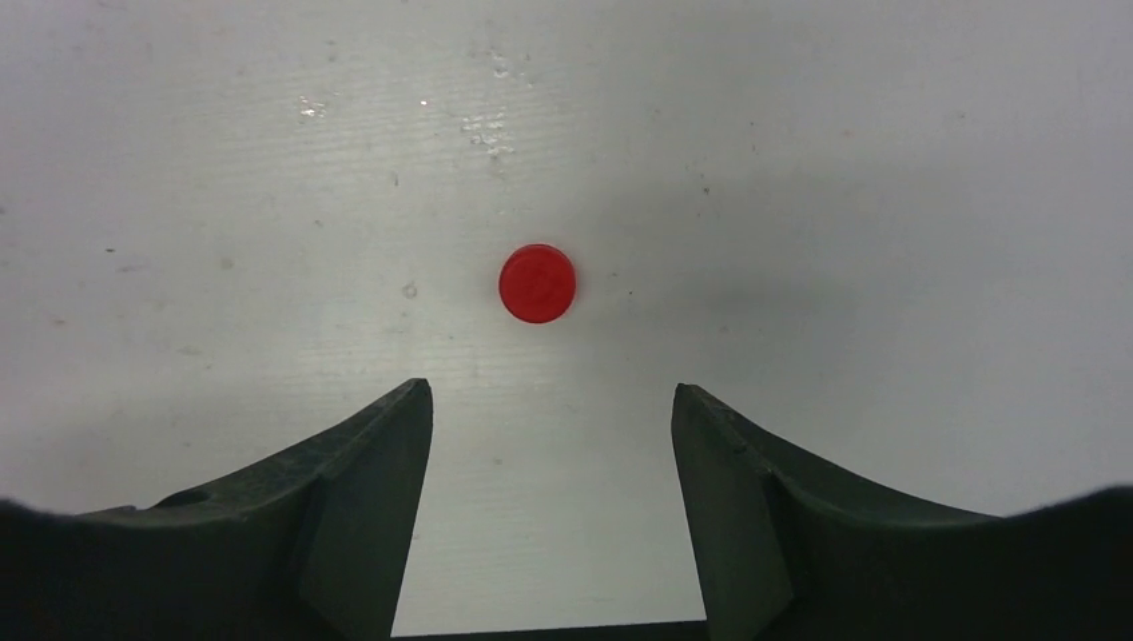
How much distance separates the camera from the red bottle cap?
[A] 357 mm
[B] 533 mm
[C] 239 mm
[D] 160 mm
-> C
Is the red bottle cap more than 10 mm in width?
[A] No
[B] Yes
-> B
